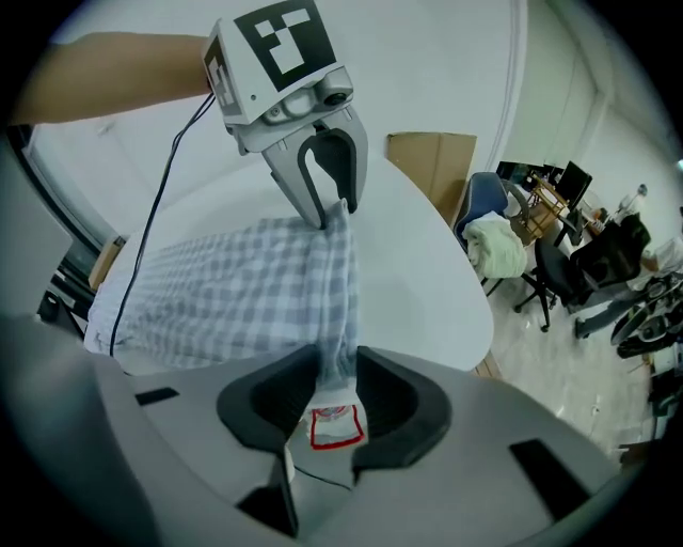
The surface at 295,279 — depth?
15 cm
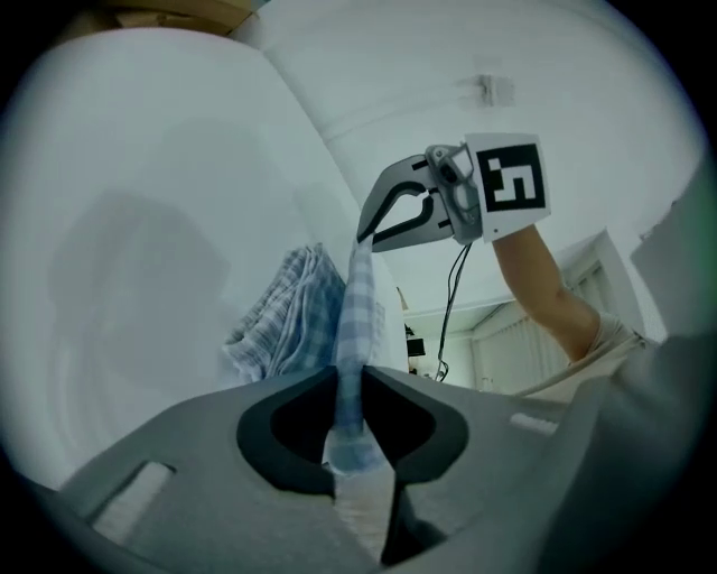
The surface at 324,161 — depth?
32 cm
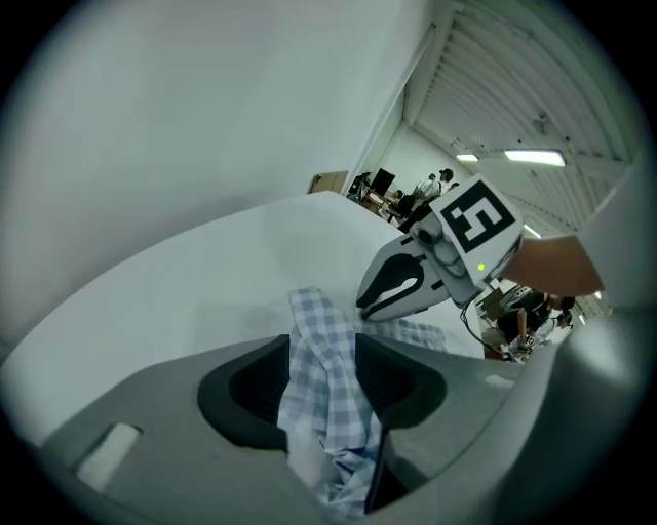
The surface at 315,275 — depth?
22 cm
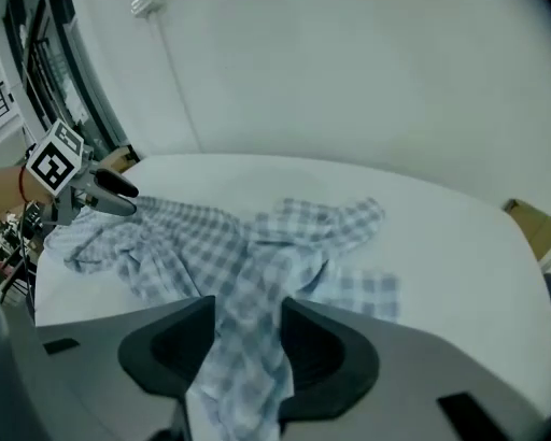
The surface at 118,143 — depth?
99 cm
